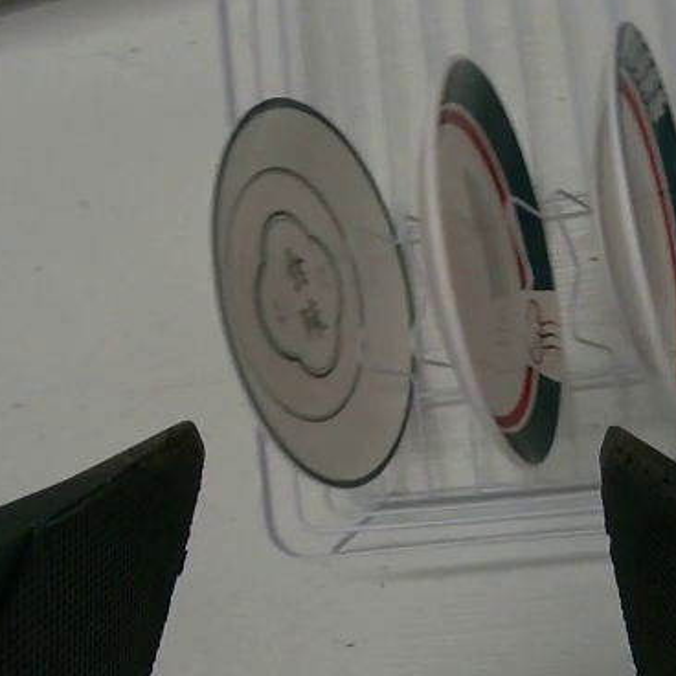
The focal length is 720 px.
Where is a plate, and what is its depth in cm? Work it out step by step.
Pixel: (311, 270)
Edge pixels: (275, 99), (352, 486)
Apparent span = √((352 - 275)² + (486 - 99)²) = 395 px
True span ≈ 19.4 cm
Depth = focal length · true span / apparent span = 720 · 19.4 / 395 = 35.4 cm
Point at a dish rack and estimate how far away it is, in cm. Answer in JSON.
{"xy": [348, 11], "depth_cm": 50.2}
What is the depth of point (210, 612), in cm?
49.1
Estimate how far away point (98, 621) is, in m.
0.104
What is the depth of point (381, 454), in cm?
39.9
